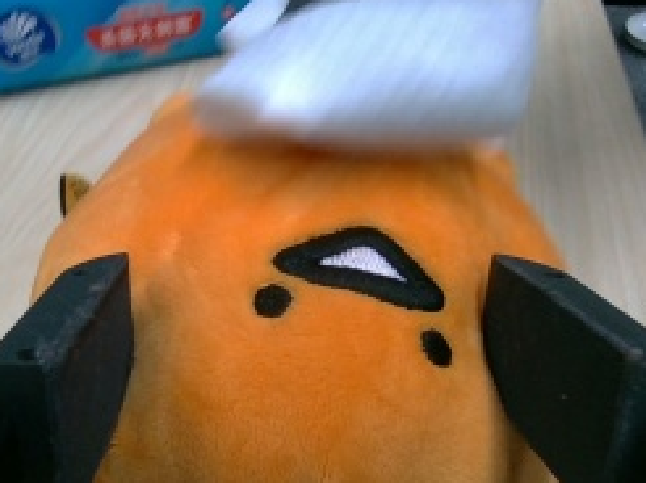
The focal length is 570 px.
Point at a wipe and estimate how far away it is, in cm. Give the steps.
Pixel: (384, 59)
Opposite edges: (202, 123), (537, 34)
Span in the image = sqrt((537 - 202)^2 + (123 - 34)^2) = 347 px
True span: about 5.9 cm
Depth = focal length * true span / span in the image = 570 * 5.9 / 347 = 9.7 cm
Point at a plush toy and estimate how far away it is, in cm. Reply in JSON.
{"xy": [319, 374], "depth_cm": 8.0}
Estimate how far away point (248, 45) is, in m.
0.103
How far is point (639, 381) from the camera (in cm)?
6.3
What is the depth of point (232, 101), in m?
0.098
